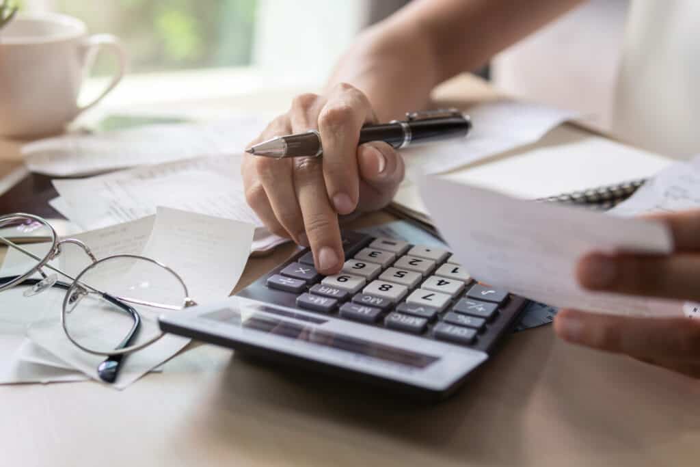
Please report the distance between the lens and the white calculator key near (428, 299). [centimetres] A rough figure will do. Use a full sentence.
Along the camera's viewing axis, the white calculator key near (428, 299) is 45 centimetres out.
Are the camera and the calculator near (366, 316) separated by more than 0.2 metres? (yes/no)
yes
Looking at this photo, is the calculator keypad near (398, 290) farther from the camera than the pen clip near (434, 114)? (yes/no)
no
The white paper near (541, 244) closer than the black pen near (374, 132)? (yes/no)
yes
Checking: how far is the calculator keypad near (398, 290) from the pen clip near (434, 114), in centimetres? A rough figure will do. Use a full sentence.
The real-world distance between the calculator keypad near (398, 290) and the pen clip near (434, 114) is approximately 21 centimetres.
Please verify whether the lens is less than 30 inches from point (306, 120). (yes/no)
yes
